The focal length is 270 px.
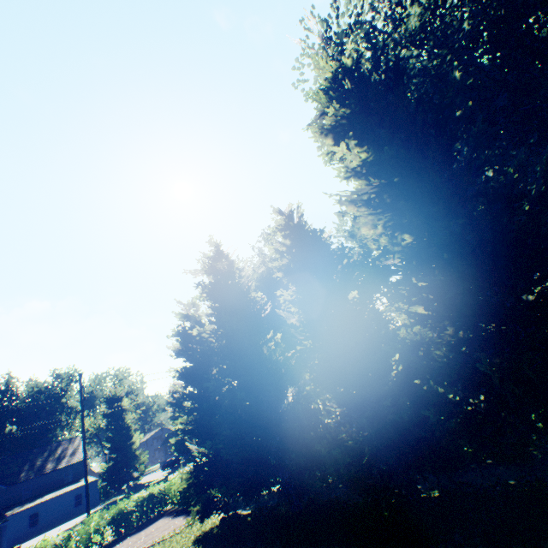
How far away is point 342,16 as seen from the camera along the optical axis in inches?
653

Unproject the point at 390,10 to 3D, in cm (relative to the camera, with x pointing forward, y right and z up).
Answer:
(1512, 645, 1453)

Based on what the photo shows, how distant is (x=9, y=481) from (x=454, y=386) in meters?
61.2

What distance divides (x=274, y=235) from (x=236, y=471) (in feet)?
90.1

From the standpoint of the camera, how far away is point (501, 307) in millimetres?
6973

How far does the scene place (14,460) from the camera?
4391 cm

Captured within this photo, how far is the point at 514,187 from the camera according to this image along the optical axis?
6.87 m

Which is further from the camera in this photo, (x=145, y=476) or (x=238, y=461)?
(x=145, y=476)

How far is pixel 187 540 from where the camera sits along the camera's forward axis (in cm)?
1324

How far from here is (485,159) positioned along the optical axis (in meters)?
8.05

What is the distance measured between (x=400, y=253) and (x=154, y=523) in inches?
938

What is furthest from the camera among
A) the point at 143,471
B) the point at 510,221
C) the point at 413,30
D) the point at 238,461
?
the point at 143,471

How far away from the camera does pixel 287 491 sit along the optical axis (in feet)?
36.7

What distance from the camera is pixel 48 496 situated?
39250 mm

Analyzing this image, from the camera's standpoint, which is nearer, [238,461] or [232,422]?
[238,461]

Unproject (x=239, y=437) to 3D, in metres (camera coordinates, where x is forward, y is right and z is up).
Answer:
(12.95, -1.64, -7.75)

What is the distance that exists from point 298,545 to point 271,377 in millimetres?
5700

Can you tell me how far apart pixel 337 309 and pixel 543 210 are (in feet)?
20.1

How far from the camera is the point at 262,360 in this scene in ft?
42.0

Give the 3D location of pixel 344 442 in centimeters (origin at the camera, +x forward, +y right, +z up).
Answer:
(891, 230, -547)

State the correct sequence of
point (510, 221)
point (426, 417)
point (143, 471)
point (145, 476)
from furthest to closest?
point (145, 476) > point (143, 471) > point (426, 417) > point (510, 221)

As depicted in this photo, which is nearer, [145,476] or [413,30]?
[413,30]

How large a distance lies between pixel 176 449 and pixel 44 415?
1040 inches
